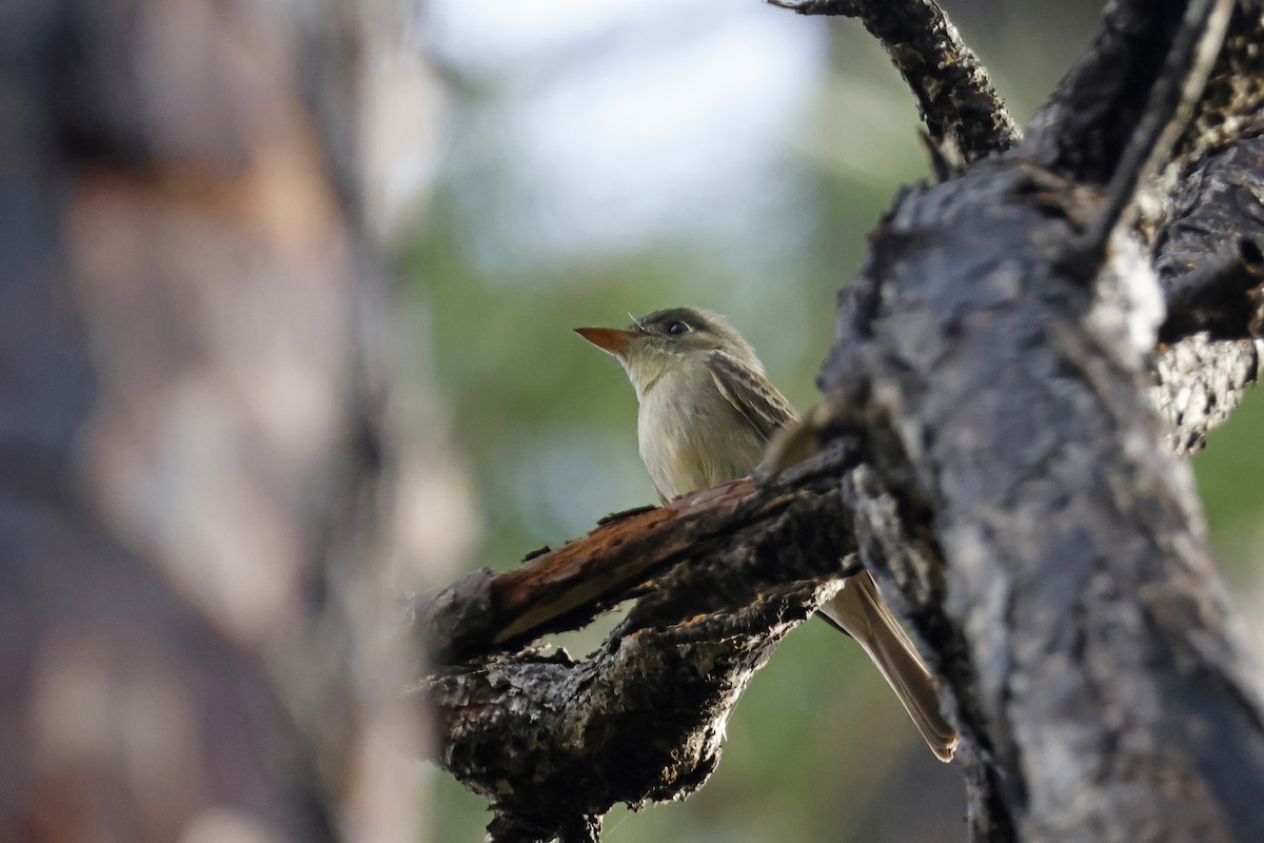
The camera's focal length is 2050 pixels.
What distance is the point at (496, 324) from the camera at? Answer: About 56.9 centimetres
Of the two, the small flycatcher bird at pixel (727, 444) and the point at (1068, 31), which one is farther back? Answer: The point at (1068, 31)
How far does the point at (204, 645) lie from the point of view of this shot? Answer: About 23.0 centimetres
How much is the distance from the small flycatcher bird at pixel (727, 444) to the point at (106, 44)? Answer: About 27.1 centimetres
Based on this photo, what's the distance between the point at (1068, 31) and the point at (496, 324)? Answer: About 20.3 centimetres
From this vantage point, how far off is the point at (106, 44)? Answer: About 23.1 centimetres
